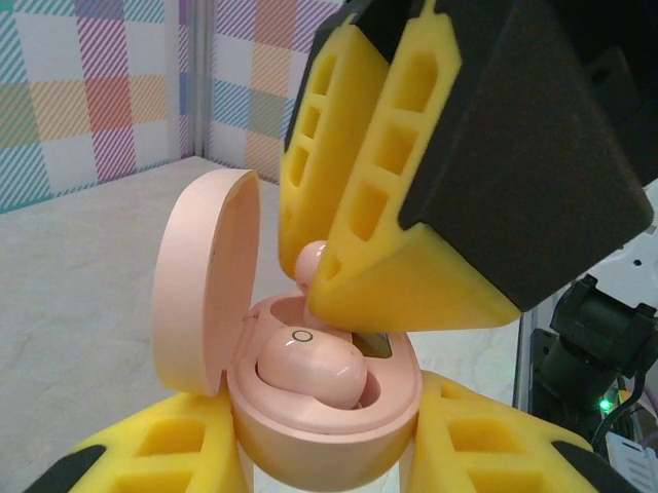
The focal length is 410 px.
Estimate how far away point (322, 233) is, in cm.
10.2
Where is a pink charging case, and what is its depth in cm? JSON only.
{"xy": [314, 446], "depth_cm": 6.3}
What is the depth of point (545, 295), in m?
0.075
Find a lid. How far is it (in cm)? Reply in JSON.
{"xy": [209, 249], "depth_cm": 5.8}
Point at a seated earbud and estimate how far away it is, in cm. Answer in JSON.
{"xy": [306, 362], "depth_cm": 7.2}
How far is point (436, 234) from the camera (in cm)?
6.1
